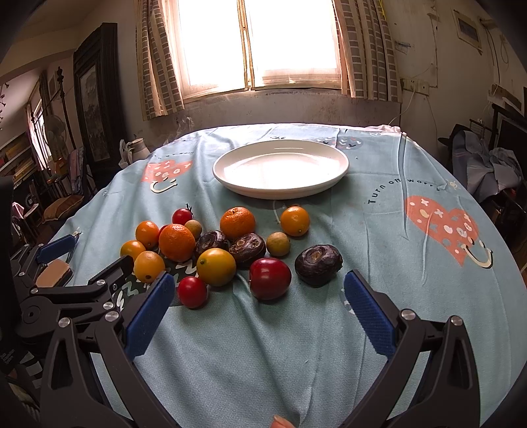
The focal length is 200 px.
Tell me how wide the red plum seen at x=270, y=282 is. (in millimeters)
Something like 37 mm.

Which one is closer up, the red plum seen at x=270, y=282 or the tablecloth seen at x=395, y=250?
That's the red plum.

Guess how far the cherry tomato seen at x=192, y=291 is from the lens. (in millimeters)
The camera is 171 mm from the cherry tomato seen at x=192, y=291.

